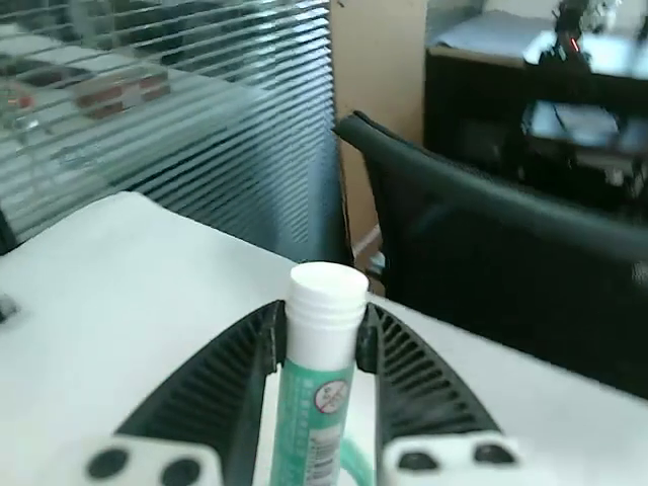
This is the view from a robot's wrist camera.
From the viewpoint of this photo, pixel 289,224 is 115.7 cm away.
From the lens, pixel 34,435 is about 37.8 cm away.
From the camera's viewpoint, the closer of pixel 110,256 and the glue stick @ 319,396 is the glue stick @ 319,396.
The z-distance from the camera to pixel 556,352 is 52.2 cm.
